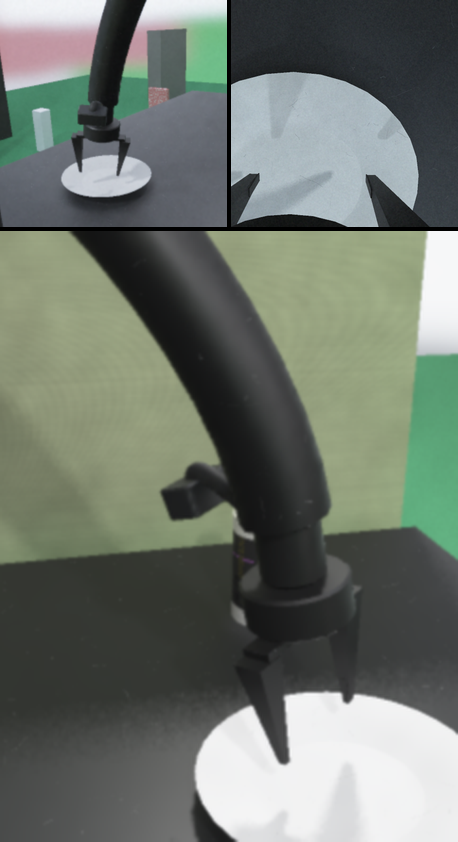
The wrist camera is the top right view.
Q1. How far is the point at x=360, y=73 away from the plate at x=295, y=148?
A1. approx. 7.6 cm

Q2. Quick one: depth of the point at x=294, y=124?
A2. approx. 17.8 cm

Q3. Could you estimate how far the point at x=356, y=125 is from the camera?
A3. approx. 18.0 cm

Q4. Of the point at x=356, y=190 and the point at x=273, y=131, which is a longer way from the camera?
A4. the point at x=356, y=190

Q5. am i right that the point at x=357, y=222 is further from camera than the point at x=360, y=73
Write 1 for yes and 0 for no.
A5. 1

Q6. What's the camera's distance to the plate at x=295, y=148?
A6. approx. 18.5 cm

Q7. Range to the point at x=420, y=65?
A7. approx. 18.6 cm

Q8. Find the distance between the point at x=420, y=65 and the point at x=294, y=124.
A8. approx. 10.5 cm

